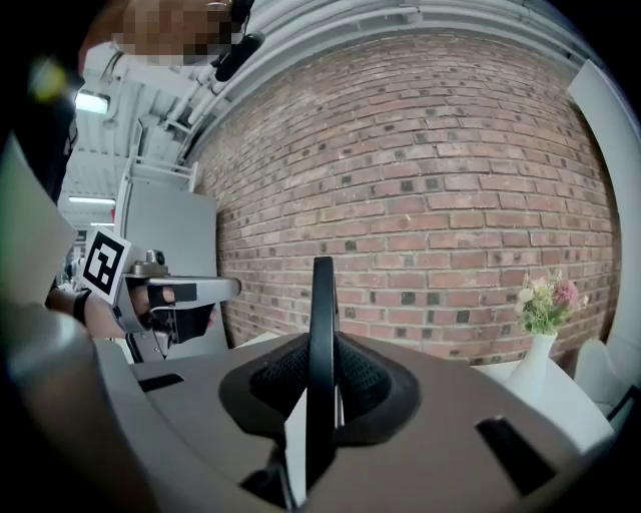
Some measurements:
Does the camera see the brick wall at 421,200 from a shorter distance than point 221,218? yes
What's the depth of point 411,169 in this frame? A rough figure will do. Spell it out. sixteen inches
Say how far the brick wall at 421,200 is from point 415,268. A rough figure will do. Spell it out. eight inches
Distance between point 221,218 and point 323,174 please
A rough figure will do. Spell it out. thirty-one inches
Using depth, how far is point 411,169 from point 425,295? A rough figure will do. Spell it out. sixteen inches
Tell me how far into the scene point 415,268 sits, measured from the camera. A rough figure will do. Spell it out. seventeen inches
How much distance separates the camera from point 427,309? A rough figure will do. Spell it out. sixteen inches
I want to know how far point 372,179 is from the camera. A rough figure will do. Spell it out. nineteen inches
